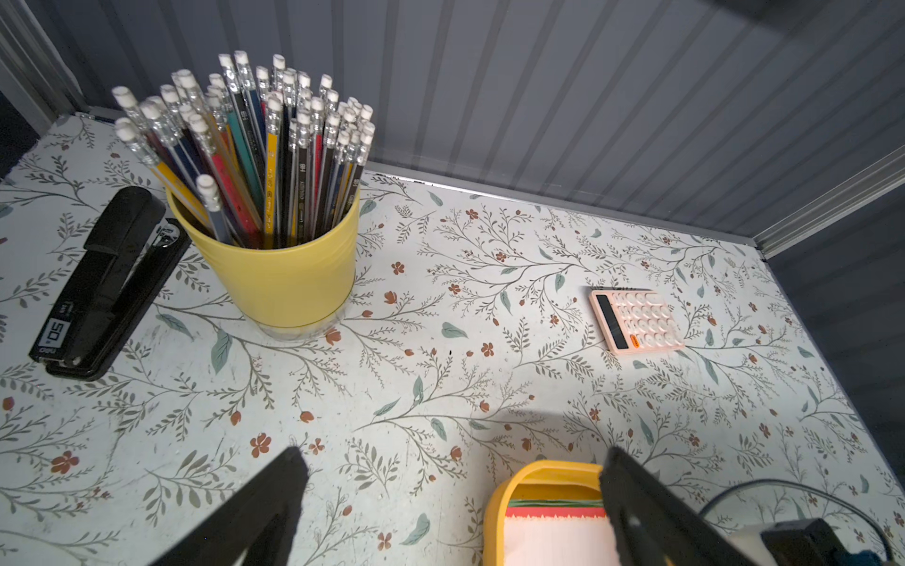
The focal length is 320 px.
Q: Is the black stapler beyond where the jaws end up after a 200 millimeters advance along their pointing direction?
A: No.
Q: Is the pink calculator beyond where the jaws end up after a 700 millimeters advance along their pointing direction?
A: No.
Q: Exercise: find the lateral displacement from the fingertips to the black stapler.
A: Left: 281 millimeters.
